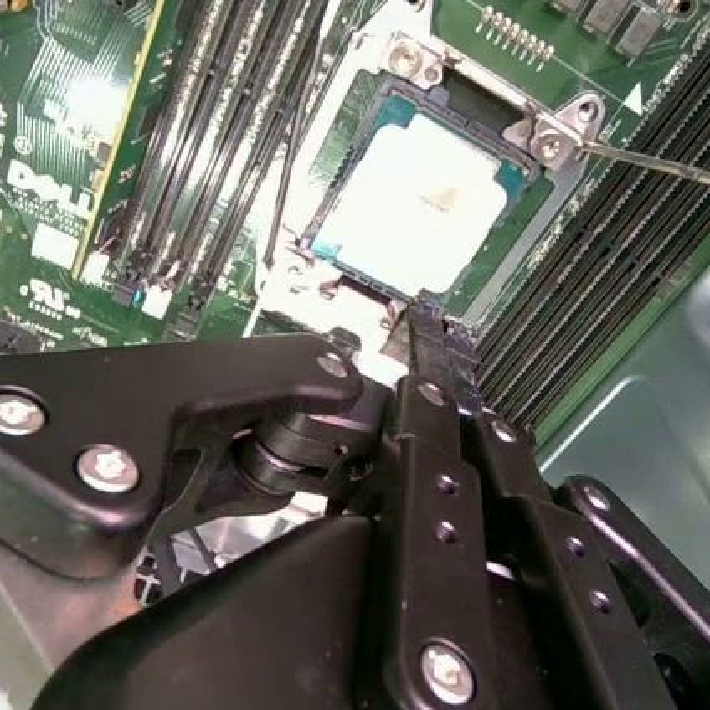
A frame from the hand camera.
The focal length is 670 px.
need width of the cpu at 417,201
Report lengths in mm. 43
